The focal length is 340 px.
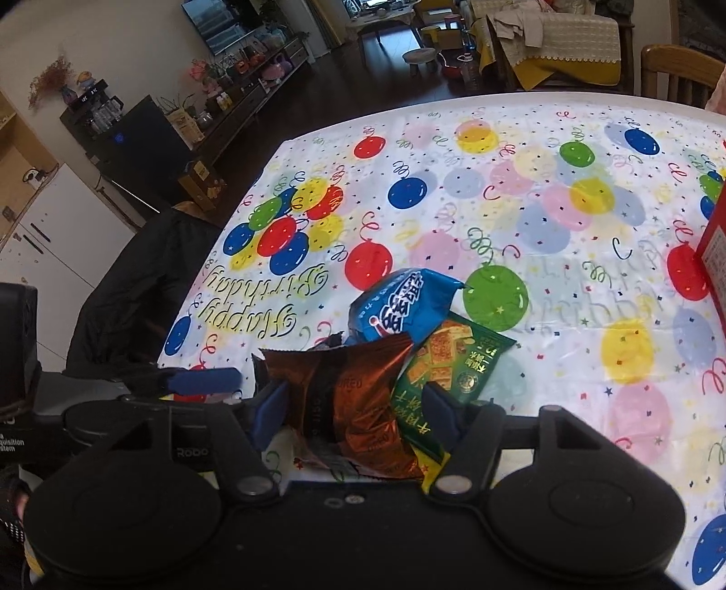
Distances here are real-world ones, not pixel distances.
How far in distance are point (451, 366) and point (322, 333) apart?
0.340 ft

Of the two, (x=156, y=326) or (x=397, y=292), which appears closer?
(x=397, y=292)

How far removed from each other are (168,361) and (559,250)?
14.49 inches

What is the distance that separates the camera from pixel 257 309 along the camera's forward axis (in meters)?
0.298

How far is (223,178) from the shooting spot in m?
2.218

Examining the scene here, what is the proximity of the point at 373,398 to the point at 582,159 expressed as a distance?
30.5 centimetres

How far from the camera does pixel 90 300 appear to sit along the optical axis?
385 mm

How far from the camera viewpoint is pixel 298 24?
3129mm

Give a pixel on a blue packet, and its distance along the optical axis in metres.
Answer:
(404, 304), 0.194 metres

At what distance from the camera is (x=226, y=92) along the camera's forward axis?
2.365 meters

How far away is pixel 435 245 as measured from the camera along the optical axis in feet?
0.858

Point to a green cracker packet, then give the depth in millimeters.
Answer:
(449,367), 195 millimeters

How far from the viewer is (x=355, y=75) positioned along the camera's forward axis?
2.624 metres

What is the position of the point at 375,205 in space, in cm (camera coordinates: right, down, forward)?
(1.8, -9.9, 31.2)

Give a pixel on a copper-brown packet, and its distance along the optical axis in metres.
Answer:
[358,399], 0.130 metres

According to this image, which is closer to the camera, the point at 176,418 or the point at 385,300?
the point at 176,418

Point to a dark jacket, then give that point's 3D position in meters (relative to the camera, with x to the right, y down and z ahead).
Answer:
(127,290), at (-0.342, -0.028, 0.423)

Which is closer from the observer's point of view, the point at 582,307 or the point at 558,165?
the point at 582,307

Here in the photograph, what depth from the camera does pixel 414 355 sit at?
8.20 inches

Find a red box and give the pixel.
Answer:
(714,254)

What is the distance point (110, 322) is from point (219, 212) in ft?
5.789

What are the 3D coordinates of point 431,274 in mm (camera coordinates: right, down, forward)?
(44, -20, 194)
